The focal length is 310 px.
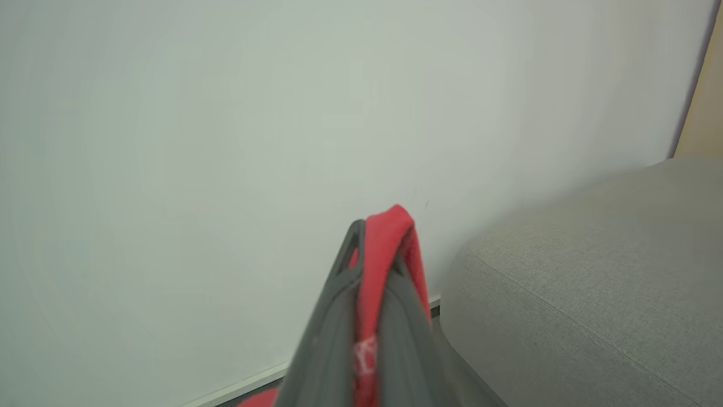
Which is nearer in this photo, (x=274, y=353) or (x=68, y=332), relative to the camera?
(x=68, y=332)

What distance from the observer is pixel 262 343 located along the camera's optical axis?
0.598 meters

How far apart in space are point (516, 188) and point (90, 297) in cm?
94.3

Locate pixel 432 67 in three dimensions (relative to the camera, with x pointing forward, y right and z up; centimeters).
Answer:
(59.2, 13.7, 26.0)

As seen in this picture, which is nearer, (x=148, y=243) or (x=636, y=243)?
(x=148, y=243)

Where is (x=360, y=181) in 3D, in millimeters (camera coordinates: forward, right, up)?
(594, -1, 43)

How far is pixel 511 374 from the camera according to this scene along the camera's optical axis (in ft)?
1.477

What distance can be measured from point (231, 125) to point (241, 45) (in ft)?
0.362

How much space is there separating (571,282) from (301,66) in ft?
1.772

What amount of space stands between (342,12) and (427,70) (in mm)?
193

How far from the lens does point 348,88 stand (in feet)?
1.728

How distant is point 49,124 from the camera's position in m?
0.357

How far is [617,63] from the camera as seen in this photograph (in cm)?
79.3

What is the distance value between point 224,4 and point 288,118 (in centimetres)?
16.8

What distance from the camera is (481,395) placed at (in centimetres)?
51.8

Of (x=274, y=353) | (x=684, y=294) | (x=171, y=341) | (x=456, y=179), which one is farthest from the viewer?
(x=456, y=179)

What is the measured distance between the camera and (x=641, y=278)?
1.479 feet

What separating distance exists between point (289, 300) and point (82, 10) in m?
0.522

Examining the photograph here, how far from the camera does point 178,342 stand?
514 millimetres

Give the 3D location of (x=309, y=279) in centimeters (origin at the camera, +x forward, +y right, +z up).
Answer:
(60.5, -10.4, -15.2)

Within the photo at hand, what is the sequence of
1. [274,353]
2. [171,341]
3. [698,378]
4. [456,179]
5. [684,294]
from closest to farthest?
[698,378] → [684,294] → [171,341] → [274,353] → [456,179]

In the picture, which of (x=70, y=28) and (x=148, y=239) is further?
(x=148, y=239)

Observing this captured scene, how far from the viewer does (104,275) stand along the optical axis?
0.431 meters
